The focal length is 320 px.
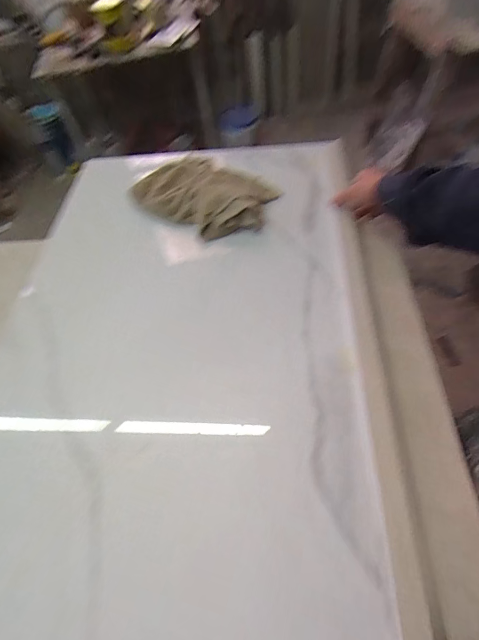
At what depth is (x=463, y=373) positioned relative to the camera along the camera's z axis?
4.651 ft

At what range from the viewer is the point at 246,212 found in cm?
62.3

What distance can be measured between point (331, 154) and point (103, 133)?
1891mm

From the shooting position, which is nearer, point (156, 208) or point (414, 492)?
point (414, 492)

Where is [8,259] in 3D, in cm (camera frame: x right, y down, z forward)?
(-46.9, -12.2, 65.4)

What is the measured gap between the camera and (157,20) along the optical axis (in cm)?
154.0

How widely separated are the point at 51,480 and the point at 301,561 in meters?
0.341

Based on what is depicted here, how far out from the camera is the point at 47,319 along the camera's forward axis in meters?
0.590

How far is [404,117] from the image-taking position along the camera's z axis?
1.946 m

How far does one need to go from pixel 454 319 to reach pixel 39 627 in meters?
1.748

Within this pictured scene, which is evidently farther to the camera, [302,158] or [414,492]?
[302,158]

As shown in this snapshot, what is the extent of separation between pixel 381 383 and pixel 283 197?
0.432 m

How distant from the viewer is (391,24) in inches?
73.04

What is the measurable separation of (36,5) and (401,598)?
2.480 m

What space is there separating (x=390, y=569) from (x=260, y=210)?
1.919ft

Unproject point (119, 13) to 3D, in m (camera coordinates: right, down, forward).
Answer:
(-0.486, -1.237, 1.299)

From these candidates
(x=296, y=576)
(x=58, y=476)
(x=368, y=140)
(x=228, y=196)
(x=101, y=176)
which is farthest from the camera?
(x=368, y=140)

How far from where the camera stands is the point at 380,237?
615 millimetres

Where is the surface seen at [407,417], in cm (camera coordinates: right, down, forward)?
(22.7, 13.2, 43.4)

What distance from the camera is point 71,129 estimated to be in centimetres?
201.5

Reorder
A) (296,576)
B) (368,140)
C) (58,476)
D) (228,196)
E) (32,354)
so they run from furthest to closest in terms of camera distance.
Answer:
(368,140), (228,196), (32,354), (58,476), (296,576)

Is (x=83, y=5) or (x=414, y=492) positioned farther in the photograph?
(x=83, y=5)

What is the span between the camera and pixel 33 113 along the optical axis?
190.7 cm
